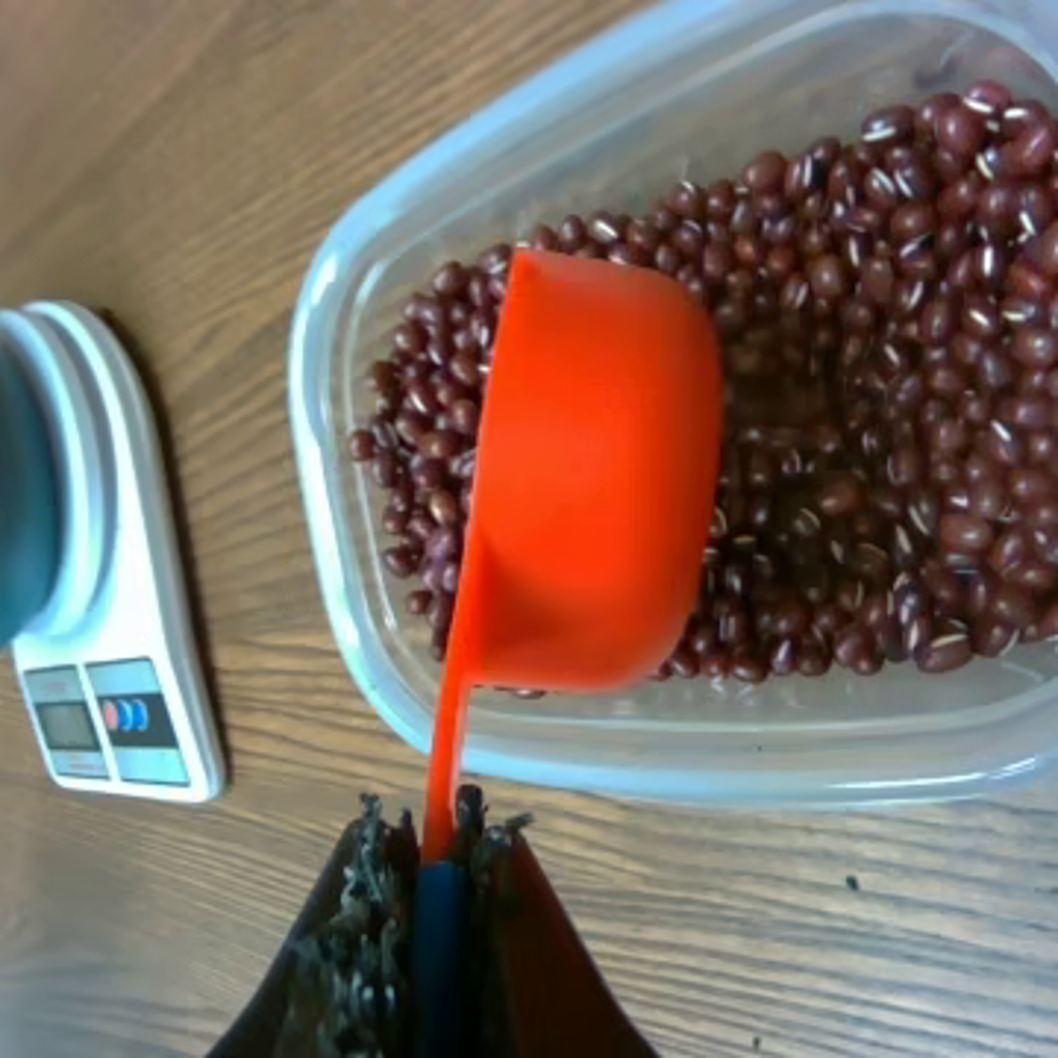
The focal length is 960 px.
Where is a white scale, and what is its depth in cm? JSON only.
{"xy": [107, 659], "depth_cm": 40.5}
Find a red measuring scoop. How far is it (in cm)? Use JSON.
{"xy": [603, 401], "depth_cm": 12.3}
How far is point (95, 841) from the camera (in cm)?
48.8
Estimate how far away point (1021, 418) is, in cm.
14.8
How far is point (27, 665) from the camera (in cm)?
46.5
